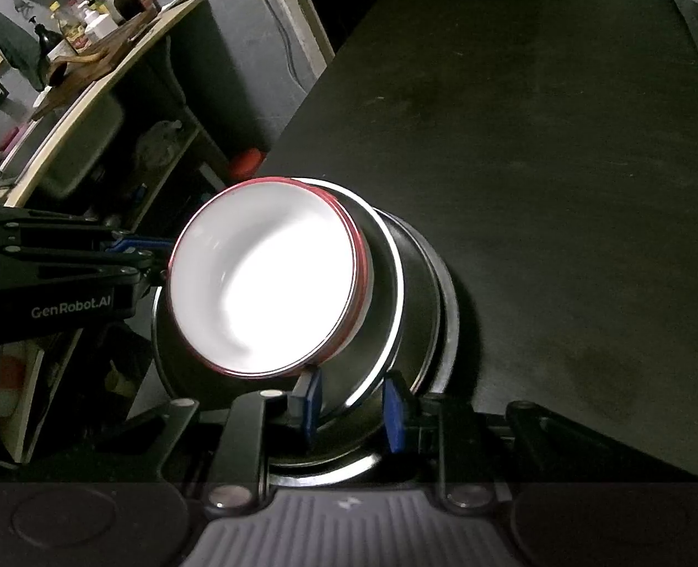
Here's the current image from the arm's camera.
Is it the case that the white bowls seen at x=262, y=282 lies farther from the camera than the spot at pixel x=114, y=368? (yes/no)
No.
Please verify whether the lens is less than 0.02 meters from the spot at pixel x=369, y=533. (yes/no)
No.
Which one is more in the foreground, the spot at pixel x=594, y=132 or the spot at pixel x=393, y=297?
The spot at pixel x=393, y=297.
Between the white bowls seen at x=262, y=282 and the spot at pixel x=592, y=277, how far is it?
0.181 meters.
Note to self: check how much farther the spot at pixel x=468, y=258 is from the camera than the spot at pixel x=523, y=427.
0.163 meters.
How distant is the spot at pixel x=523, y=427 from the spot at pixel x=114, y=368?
1.251 meters.
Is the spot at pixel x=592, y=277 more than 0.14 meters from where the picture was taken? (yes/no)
Yes.
